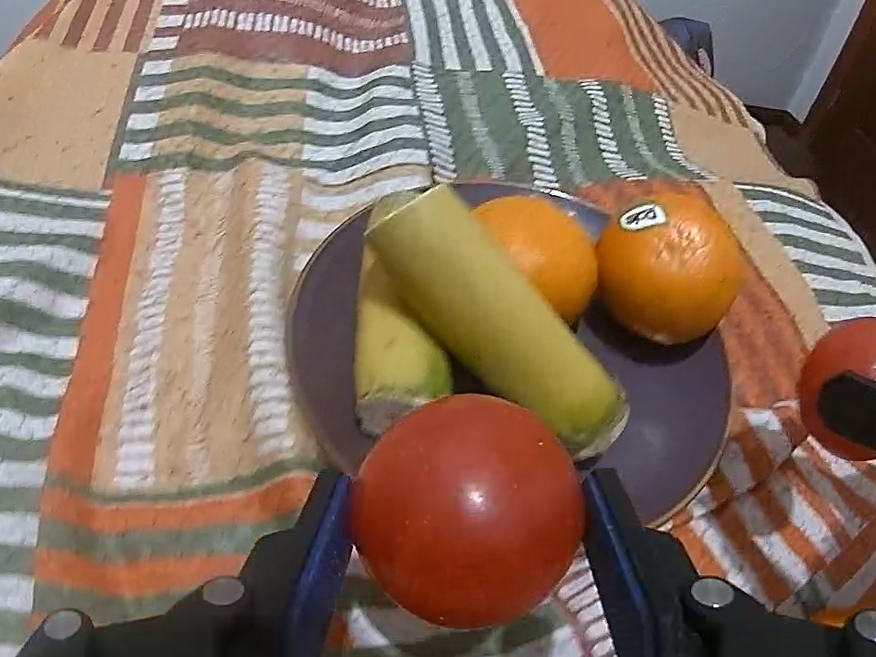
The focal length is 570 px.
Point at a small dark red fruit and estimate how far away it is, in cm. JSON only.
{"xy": [467, 503], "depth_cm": 9.9}
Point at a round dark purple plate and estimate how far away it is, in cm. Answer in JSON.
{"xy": [666, 453], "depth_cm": 21.8}
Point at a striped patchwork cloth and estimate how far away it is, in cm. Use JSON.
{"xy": [35, 403], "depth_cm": 18.4}
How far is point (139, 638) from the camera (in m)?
0.07
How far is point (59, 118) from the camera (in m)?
0.26
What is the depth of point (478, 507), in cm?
9.9
